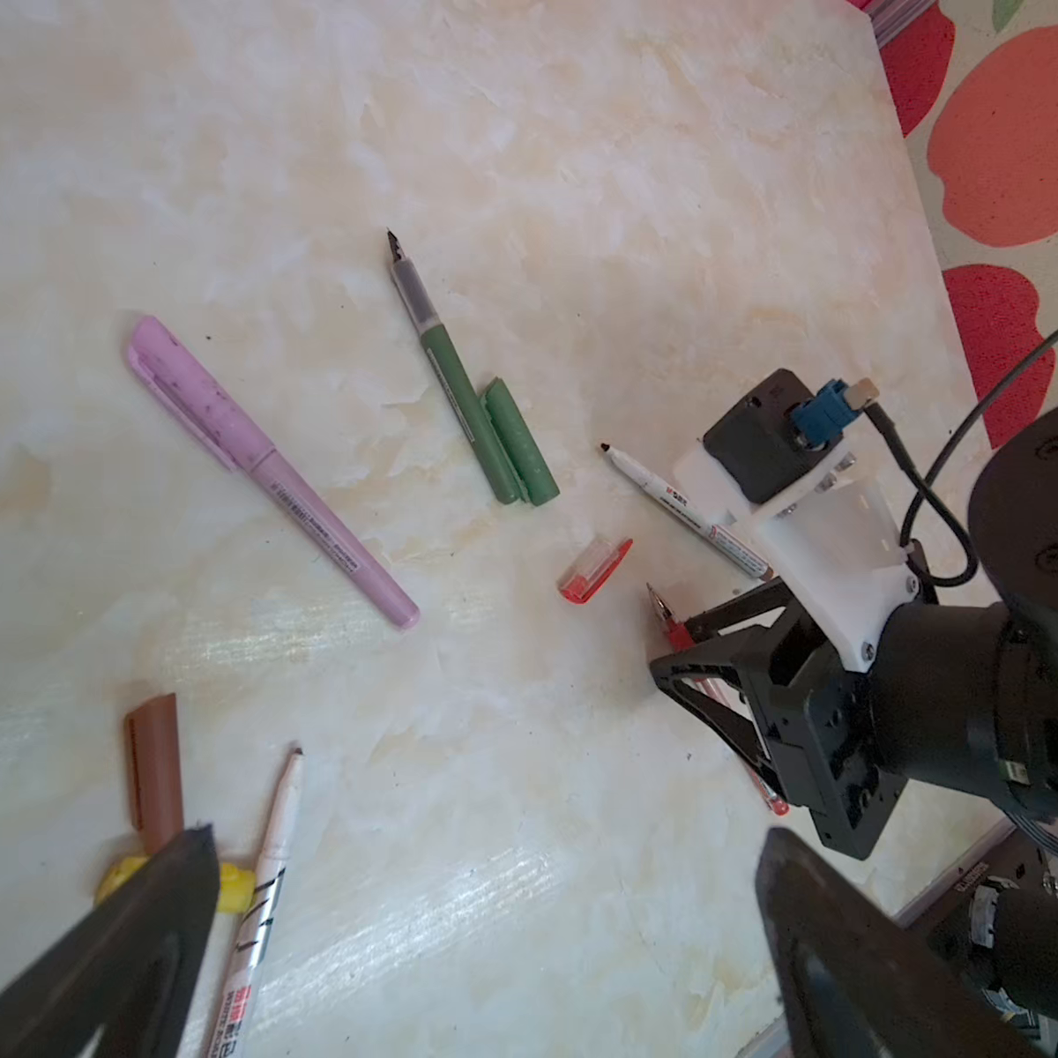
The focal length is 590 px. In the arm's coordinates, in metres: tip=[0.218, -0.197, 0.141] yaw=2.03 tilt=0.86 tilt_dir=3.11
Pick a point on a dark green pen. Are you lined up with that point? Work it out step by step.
Dark green pen: at (436, 343)
Where the gripper would land if lowered vertically: (296, 769)
Gap right in the image ≈ 0.046 m
Gap up in the image ≈ 0.160 m
Image right, in the arm's axes = (cos(yaw), sin(yaw)) = (cos(2.03), sin(2.03)) = (-0.443, 0.896)
Image up, in the arm's axes = (-sin(yaw), cos(yaw)) = (-0.896, -0.443)
Move = gap right × image right + gap up × image up = 0.046 × (-0.443, 0.896) + 0.160 × (-0.896, -0.443) = (-0.164, -0.030) m
Target = tip + move = (0.218, -0.197) + (-0.164, -0.030) = (0.054, -0.227) m
Length of the move = √((-0.164)² + (-0.030)²) = 0.167 m
Lined up (within 0.02 m)? 0.167 ≥ 0.02, so no
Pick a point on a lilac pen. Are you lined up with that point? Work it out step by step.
Lilac pen: at (172, 372)
Where the gripper would land if lowered vertically: (296, 769)
Gap right in the image ≈ -0.052 m
Gap up in the image ≈ 0.122 m
Image right, in the arm's axes = (cos(yaw), sin(yaw)) = (cos(2.03), sin(2.03)) = (-0.443, 0.896)
Image up, in the arm's axes = (-sin(yaw), cos(yaw)) = (-0.896, -0.443)
Move = gap right × image right + gap up × image up = -0.052 × (-0.443, 0.896) + 0.122 × (-0.896, -0.443) = (-0.086, -0.101) m
Target = tip + move = (0.218, -0.197) + (-0.086, -0.101) = (0.132, -0.298) m
Length of the move = √((-0.086)² + (-0.101)²) = 0.133 m
Lined up (within 0.02 m)? 0.133 ≥ 0.02, so no
